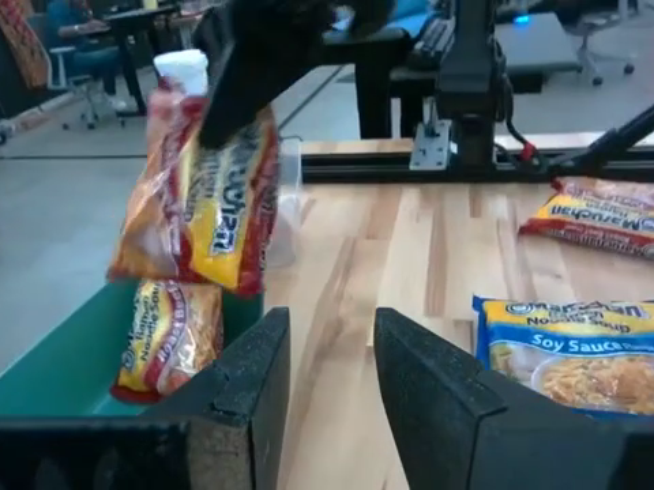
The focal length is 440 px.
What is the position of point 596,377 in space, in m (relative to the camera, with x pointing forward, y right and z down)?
(0.305, 0.178, 0.088)

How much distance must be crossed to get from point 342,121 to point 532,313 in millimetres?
3279

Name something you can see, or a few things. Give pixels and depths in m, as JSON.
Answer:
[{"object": "maroon-and-yellow Maruchan noodle packet", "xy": [199, 204], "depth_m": 0.250}]

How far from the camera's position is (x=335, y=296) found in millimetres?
453

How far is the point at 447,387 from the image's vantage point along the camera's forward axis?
6.8cm

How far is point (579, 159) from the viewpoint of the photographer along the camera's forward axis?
0.588 meters

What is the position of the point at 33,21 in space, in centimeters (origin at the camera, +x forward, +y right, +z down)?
(381.0, -268.0, -204.8)

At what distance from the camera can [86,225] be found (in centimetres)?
257.8

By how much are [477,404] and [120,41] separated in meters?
4.550

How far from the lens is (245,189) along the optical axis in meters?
0.247

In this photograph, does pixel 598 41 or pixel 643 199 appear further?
pixel 598 41

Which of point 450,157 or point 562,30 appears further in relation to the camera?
point 562,30

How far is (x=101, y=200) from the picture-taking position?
2.851 metres

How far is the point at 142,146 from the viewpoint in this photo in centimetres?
374.8

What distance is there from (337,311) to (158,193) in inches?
8.94

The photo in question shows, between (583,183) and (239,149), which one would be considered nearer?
(239,149)

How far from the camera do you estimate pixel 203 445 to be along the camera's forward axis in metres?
0.037

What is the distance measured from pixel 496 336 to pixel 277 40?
10.55 inches
